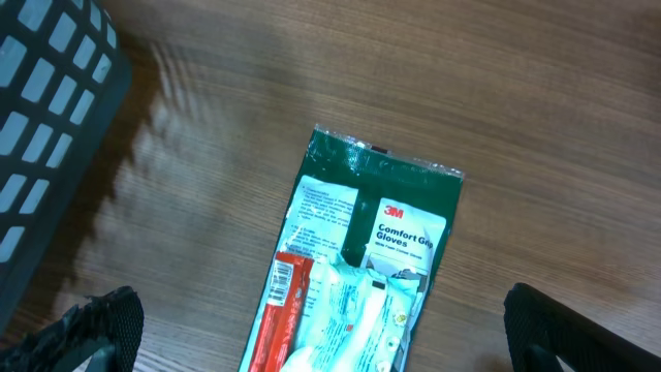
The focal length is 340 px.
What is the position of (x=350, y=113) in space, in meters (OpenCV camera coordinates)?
(0.018, -0.069, 0.315)

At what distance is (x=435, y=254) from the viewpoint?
0.959 feet

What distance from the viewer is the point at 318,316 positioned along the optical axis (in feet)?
0.828

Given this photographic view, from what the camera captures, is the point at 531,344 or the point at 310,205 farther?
the point at 310,205

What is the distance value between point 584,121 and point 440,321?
0.237m

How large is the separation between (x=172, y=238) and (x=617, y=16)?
48.6 centimetres

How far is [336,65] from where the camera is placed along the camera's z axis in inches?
12.74

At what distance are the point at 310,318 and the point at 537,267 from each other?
205 mm

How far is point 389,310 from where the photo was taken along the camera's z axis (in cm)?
25.3

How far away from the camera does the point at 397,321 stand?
0.253 meters

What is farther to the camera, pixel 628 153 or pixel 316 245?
pixel 628 153

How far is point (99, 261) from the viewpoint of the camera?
0.931 feet

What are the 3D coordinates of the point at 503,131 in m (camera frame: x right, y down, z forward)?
(0.163, -0.052, 0.317)

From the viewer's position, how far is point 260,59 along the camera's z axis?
12.69 inches

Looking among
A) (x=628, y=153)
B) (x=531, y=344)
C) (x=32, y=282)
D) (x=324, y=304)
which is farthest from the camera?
(x=628, y=153)

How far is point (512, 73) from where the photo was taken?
0.328 metres

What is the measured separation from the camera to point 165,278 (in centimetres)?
28.3

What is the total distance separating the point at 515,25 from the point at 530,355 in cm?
35.5

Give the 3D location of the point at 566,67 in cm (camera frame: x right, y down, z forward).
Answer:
(23.4, -11.8, 33.0)

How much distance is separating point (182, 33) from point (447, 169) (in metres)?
0.286

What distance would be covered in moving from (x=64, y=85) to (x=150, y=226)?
0.408 ft

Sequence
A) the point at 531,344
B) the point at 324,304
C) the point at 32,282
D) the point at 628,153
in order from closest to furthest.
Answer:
the point at 531,344, the point at 324,304, the point at 32,282, the point at 628,153

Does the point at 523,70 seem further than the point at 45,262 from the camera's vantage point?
Yes
